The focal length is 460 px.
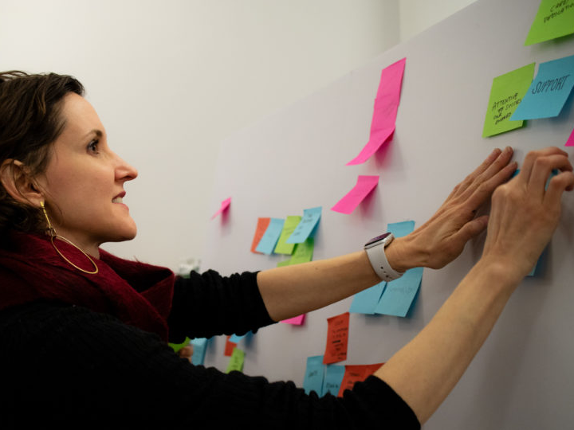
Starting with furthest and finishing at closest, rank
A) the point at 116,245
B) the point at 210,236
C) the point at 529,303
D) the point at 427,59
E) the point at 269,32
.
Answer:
the point at 269,32 > the point at 116,245 > the point at 210,236 > the point at 427,59 > the point at 529,303

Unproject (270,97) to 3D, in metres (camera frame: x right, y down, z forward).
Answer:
(-0.09, -0.63, 2.48)

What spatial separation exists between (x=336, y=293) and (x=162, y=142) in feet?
5.22

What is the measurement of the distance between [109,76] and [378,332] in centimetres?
178

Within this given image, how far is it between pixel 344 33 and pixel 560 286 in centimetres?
240

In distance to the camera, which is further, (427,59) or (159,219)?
(159,219)

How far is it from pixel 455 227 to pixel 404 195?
0.58 ft

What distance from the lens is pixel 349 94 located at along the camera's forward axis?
1054 mm

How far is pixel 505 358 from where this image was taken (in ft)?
2.08

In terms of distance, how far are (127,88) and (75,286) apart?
171 centimetres

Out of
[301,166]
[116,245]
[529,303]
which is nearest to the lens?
[529,303]

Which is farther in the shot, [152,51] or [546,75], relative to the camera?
[152,51]

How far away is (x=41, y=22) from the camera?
1983 millimetres

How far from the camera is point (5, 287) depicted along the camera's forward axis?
60cm

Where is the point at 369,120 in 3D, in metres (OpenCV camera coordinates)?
(0.18, -0.20, 0.98)

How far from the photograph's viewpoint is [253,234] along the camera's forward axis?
1374 mm

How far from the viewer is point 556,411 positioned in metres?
0.57

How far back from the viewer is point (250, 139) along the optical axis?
148 cm

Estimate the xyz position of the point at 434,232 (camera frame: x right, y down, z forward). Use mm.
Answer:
(226, 26, 709)

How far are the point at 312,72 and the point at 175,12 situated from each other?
78 cm

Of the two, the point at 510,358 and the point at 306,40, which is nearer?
the point at 510,358

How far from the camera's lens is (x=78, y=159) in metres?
0.76

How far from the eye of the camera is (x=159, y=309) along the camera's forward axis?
84 centimetres
